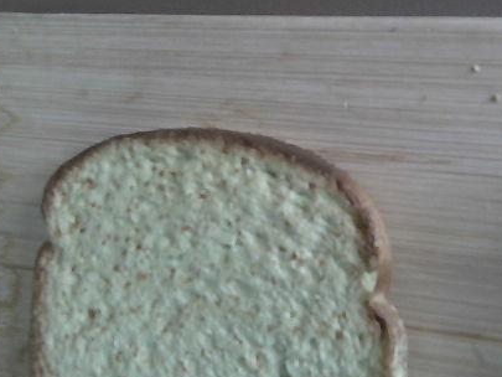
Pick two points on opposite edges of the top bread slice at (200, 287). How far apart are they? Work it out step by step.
Actual size ~ 10.4 cm
Opposite edges: (36, 287), (388, 287)
Size in the image = 388 - 36 = 352 px
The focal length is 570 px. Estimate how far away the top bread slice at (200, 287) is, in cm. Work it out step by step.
Distance = focal length * actual size / size in the image = 570 * 10.4 / 352 = 16.8 cm
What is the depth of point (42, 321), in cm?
17.2
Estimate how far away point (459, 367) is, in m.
0.160
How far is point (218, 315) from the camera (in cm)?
15.9
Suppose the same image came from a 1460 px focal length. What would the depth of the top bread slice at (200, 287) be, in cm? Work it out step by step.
Distance = focal length * actual size / size in the image = 1460 * 10.4 / 352 = 43.1 cm
